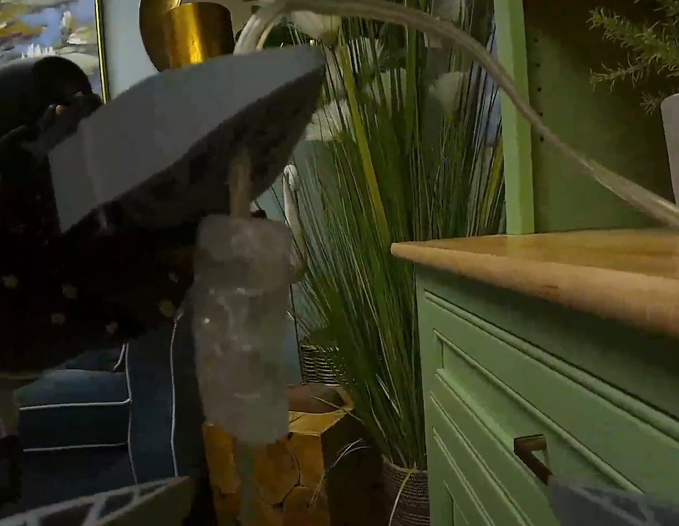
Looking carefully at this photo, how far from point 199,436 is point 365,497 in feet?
1.537

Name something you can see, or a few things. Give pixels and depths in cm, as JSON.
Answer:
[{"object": "inline switch", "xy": [241, 327], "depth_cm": 13.4}]

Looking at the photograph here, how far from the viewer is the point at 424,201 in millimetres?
1066

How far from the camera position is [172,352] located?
1.311m

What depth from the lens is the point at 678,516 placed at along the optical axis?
0.075 metres

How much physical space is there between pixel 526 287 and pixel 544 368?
7.2 cm

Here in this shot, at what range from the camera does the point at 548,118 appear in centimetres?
65.2

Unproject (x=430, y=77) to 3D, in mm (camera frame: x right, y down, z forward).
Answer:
(185, -385, 1103)

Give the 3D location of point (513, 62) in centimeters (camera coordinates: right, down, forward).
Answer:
(20.9, -24.7, 64.0)

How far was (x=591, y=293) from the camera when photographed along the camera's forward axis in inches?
7.89

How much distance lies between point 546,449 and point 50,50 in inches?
96.18

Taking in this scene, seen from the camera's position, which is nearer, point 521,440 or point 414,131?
point 521,440

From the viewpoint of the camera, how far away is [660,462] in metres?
0.190

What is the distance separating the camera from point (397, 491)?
1.243 m

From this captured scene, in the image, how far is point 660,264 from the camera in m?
0.204

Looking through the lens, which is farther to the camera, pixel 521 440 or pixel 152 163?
pixel 521 440

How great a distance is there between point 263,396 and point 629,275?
0.135m

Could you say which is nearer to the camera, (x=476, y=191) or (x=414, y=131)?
(x=414, y=131)
